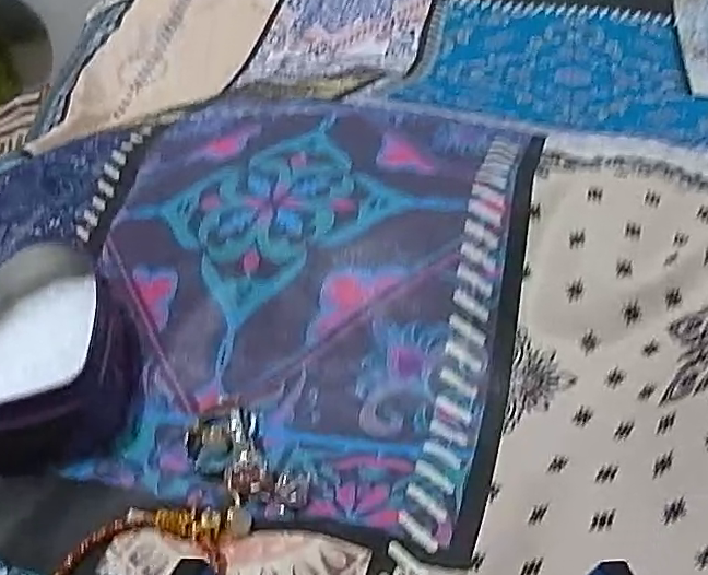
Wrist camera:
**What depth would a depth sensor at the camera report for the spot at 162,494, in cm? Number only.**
21.3

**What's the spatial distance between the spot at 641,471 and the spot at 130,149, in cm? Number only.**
30.9

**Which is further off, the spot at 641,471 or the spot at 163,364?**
spot at 163,364

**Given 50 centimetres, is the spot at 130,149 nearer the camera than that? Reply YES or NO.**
YES

